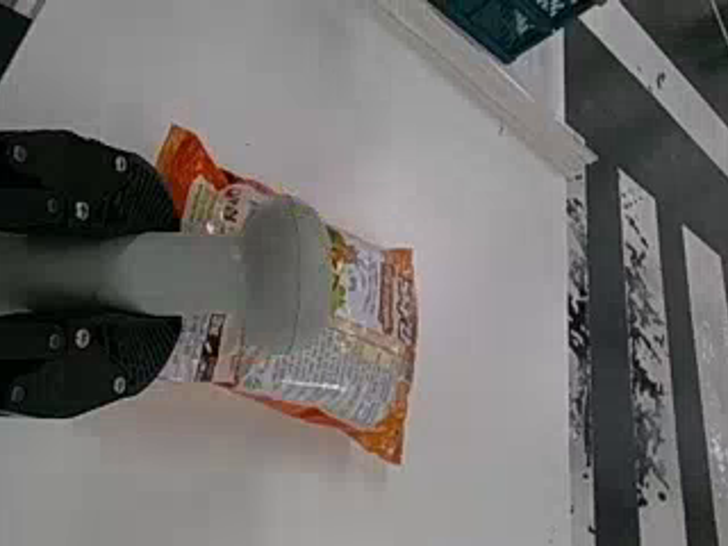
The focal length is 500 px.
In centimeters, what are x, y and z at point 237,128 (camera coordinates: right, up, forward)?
(-10.0, 11.4, 38.3)

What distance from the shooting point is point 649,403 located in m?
2.322

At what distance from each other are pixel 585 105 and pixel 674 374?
1.434 meters

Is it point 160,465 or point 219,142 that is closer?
point 160,465

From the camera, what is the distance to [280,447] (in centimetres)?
34.3

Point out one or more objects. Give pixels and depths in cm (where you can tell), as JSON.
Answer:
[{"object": "bag", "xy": [324, 381], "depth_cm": 31.0}, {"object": "scanner", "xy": [290, 276]}]

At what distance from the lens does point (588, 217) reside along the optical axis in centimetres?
235.0

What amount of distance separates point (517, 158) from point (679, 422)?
2.430 m

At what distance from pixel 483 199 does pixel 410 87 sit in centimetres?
14.7

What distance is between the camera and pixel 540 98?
696 mm

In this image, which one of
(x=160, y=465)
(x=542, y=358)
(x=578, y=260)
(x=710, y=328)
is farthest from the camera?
(x=710, y=328)

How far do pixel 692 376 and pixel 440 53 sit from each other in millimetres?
2803

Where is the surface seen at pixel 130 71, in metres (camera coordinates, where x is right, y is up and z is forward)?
(-0.164, 0.142, 0.335)

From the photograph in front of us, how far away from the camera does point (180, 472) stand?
0.972 ft

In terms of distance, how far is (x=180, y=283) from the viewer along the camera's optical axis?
0.196 m

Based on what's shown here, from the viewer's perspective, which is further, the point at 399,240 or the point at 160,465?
the point at 399,240

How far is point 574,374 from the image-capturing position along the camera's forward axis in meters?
1.987

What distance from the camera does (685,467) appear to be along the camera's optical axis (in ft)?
7.882
